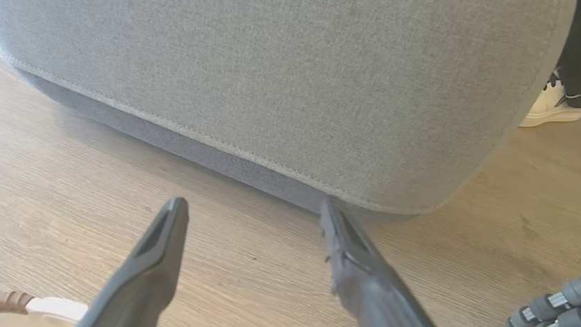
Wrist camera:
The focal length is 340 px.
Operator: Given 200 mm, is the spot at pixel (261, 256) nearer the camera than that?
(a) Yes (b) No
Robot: b
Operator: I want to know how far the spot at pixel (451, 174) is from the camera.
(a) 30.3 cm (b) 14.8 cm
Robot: a
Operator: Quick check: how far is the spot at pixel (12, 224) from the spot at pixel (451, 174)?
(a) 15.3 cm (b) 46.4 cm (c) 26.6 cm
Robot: b
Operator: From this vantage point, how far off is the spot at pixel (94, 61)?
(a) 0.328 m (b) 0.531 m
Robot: a
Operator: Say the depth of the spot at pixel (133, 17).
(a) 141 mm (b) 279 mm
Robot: b
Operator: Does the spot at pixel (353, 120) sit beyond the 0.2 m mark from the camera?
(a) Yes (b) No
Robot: a
